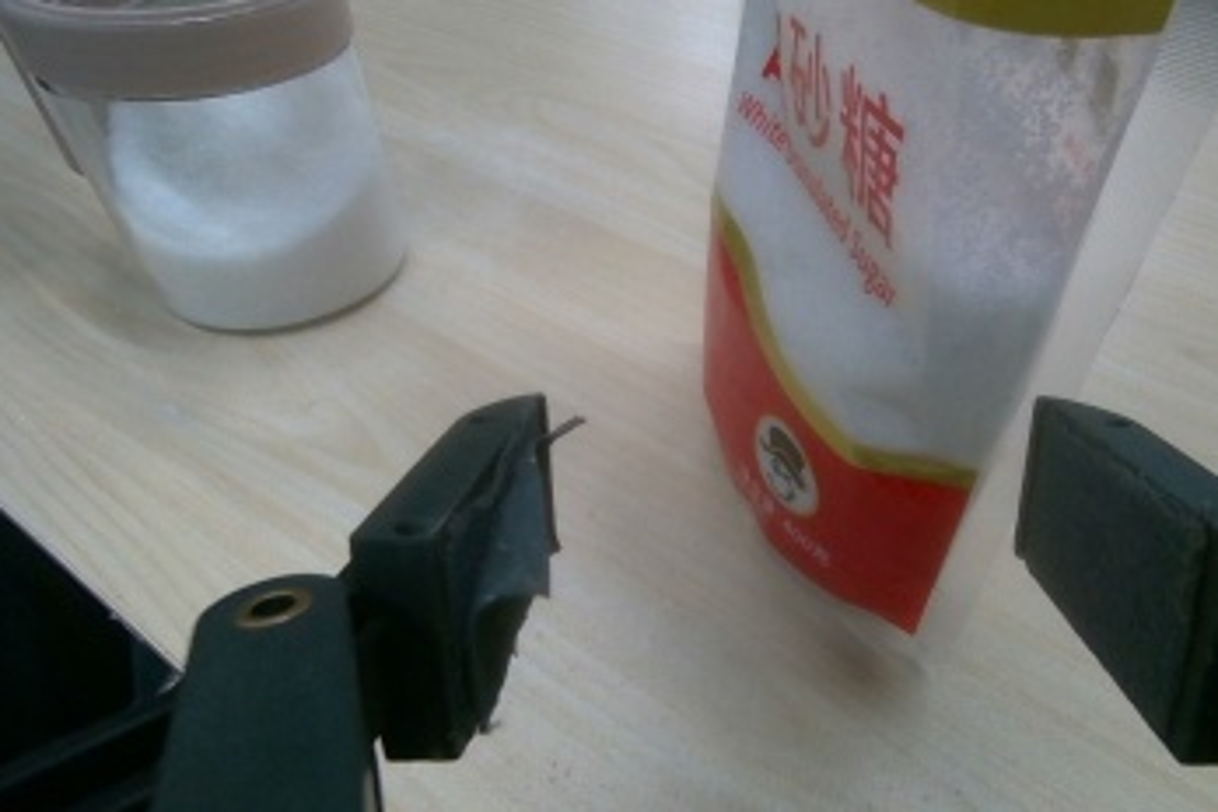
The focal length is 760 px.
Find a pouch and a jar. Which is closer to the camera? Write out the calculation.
Pouch: at (922, 302), depth ≈ 11.6 cm
Jar: at (239, 166), depth ≈ 20.3 cm
Compare the depths: 11.6 < 20.3
Answer: pouch
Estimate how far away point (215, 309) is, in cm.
23.2
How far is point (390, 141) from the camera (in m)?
0.336
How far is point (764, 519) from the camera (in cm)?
18.1
